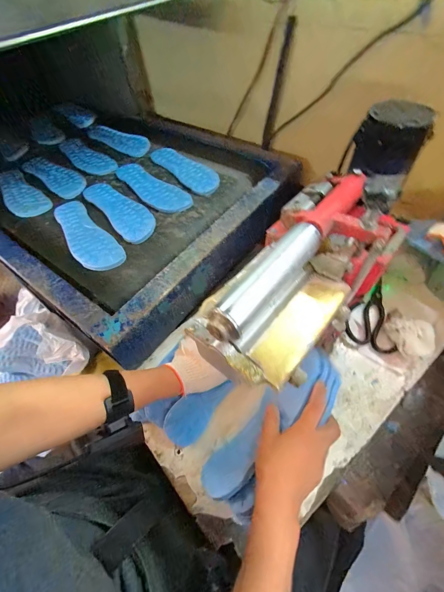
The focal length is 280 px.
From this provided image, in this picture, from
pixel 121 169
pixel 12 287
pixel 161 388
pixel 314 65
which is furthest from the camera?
pixel 12 287

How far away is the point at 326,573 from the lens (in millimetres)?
355

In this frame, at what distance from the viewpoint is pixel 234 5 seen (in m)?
0.613

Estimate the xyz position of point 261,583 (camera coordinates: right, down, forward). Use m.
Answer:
(0.036, 0.259, 0.253)

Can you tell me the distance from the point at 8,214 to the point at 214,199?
0.453 m

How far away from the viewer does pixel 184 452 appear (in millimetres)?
428

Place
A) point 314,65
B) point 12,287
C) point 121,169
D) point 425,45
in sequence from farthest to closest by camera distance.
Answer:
point 12,287, point 121,169, point 314,65, point 425,45

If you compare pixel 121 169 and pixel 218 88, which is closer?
pixel 121 169

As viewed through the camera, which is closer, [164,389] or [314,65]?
[164,389]

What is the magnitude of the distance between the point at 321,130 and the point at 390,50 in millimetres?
165

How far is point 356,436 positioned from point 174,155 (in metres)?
0.728

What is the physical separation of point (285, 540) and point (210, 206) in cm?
54.5

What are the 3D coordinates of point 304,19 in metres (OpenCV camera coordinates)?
(0.153, -0.512, 0.522)

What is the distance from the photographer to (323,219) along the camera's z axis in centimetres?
34.0

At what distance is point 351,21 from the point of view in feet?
1.548

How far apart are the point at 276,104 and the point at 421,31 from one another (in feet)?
0.966

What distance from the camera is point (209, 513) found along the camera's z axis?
1.258 ft

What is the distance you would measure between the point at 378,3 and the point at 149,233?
1.715 feet

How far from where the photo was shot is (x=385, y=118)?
1.280ft

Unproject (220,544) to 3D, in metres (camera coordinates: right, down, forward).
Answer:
(-0.002, 0.324, 0.366)

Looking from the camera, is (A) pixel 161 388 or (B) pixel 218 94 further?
(B) pixel 218 94

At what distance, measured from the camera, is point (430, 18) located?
423 millimetres

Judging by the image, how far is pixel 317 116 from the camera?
0.603m
